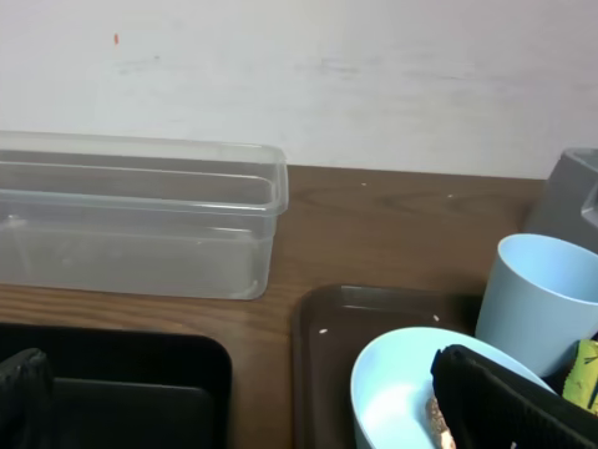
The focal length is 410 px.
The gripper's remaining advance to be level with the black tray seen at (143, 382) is 5.1 in.
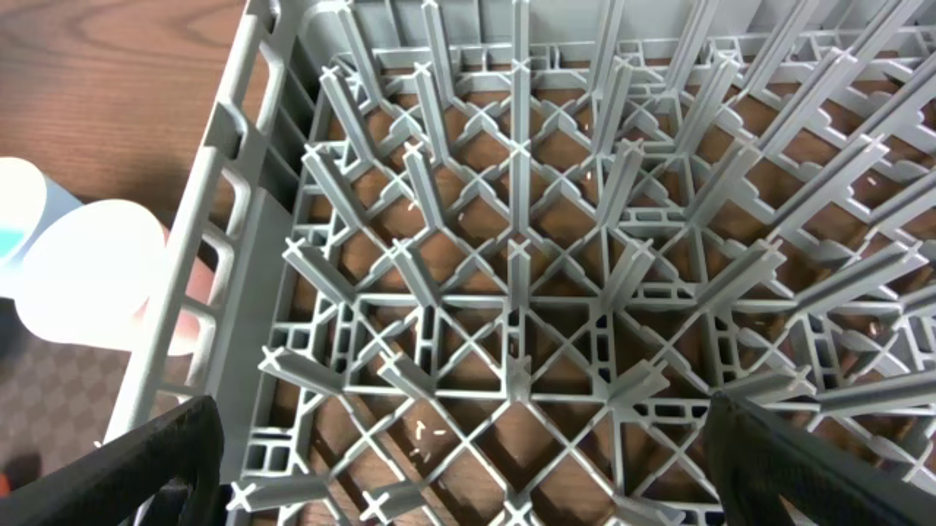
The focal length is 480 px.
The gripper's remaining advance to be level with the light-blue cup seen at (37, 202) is 7.2 in.
